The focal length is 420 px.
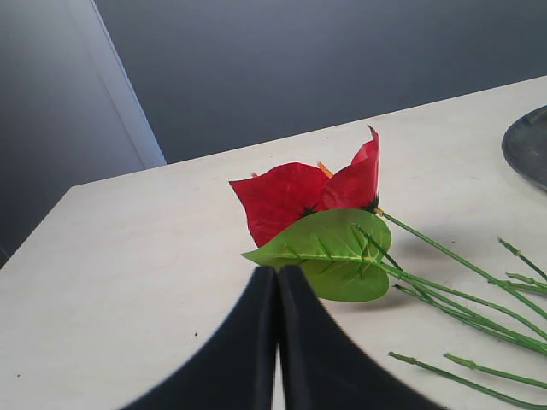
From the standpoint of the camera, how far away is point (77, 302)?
46.2 cm

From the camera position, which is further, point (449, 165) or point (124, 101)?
point (124, 101)

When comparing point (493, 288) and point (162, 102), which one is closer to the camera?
point (493, 288)

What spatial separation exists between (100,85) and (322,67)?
0.52 meters

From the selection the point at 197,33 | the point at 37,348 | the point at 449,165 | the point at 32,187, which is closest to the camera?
the point at 37,348

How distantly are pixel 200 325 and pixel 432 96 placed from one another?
873 millimetres

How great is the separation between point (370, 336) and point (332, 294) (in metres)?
0.04

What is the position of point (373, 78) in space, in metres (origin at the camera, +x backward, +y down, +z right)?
(-1.004, -0.257, 0.241)

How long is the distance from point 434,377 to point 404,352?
0.087ft

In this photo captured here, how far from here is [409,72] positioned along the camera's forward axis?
39.45 inches

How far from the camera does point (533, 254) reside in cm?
36.2

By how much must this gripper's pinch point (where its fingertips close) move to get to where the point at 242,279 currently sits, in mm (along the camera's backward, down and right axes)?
(-304, 62, -31)

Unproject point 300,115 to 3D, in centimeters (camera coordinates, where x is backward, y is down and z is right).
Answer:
(-104.5, -17.5, 7.1)

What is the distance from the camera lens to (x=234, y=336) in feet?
0.26

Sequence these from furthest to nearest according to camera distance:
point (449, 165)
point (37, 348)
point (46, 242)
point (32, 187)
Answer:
1. point (32, 187)
2. point (46, 242)
3. point (449, 165)
4. point (37, 348)

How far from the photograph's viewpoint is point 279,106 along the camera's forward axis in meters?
1.02

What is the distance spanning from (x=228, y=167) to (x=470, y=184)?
1.133ft

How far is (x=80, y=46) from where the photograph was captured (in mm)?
932

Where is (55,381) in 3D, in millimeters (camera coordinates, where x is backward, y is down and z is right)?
(-373, 171, -189)

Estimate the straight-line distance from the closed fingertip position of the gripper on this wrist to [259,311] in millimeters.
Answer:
30

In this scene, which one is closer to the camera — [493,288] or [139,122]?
[493,288]

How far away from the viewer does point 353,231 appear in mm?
325

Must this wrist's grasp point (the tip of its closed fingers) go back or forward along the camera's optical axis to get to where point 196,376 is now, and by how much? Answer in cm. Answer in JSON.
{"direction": "back", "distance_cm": 5.3}

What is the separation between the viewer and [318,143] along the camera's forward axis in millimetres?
657

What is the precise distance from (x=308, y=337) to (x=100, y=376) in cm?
35.0

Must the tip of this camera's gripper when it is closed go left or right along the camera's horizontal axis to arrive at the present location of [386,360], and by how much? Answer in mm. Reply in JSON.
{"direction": "right", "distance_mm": 83}

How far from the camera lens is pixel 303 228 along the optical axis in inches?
12.55
